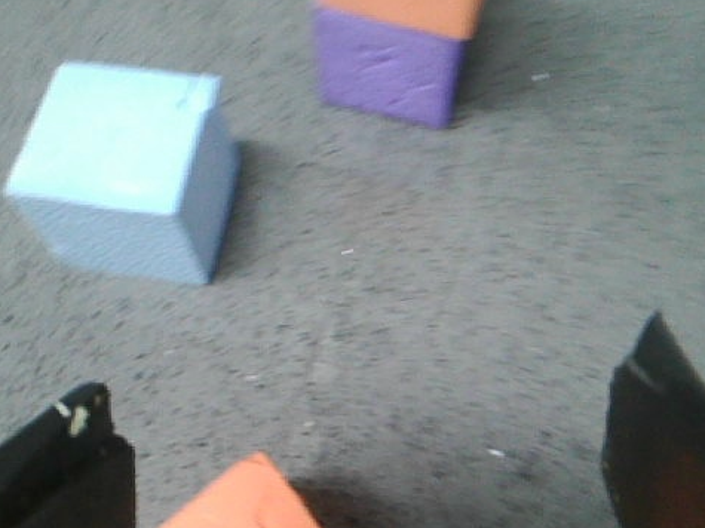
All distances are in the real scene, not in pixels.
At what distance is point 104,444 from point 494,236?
0.22 m

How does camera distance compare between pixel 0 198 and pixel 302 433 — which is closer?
pixel 302 433

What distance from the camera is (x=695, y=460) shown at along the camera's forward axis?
90mm

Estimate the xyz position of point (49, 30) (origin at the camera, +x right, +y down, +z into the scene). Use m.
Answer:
(-0.150, -0.116, 0.360)

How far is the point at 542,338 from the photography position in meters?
0.29

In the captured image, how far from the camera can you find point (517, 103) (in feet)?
1.12

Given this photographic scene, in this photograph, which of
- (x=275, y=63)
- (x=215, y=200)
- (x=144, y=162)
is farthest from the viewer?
(x=275, y=63)

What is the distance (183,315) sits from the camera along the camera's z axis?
0.957 ft

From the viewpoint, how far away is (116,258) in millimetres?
286

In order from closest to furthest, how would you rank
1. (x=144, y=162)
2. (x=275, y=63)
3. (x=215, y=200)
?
(x=144, y=162) < (x=215, y=200) < (x=275, y=63)

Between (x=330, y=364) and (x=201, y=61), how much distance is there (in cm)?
16.6

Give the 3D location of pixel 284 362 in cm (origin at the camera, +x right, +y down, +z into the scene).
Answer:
(-2.6, 3.8, 28.2)

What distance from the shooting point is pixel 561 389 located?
0.913ft

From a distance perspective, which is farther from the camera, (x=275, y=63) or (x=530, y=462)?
(x=275, y=63)

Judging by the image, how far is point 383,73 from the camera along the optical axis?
0.31m

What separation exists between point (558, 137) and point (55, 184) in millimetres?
214

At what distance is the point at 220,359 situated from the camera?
28.3 centimetres

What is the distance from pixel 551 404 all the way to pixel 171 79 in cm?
18.6

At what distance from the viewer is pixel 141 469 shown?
0.26 meters

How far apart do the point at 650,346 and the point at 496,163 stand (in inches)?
8.60

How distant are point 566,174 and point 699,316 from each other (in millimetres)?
80

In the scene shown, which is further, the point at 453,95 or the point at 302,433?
the point at 453,95

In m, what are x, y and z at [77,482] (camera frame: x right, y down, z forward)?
(-0.037, 0.029, 0.100)
